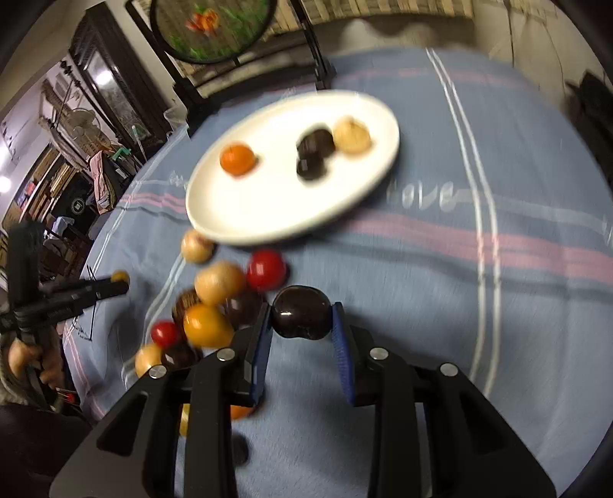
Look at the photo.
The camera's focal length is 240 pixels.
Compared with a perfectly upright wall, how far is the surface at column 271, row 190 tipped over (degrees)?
88
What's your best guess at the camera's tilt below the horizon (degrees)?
52
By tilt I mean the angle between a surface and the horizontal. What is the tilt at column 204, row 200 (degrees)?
45
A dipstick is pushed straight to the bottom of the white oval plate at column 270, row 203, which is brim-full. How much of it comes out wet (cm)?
3.0
